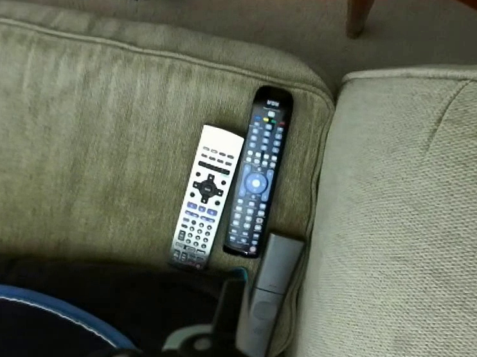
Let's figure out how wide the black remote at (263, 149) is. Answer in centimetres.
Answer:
4.8 centimetres.
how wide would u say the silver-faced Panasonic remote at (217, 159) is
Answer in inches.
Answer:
2.0 inches.
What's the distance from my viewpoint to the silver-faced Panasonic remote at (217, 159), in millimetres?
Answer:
577 millimetres.
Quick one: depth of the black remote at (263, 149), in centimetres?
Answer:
57.2 centimetres.
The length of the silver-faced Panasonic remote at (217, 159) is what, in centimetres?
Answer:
18.4 centimetres.
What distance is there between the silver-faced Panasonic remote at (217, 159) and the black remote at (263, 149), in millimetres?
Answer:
57 millimetres.
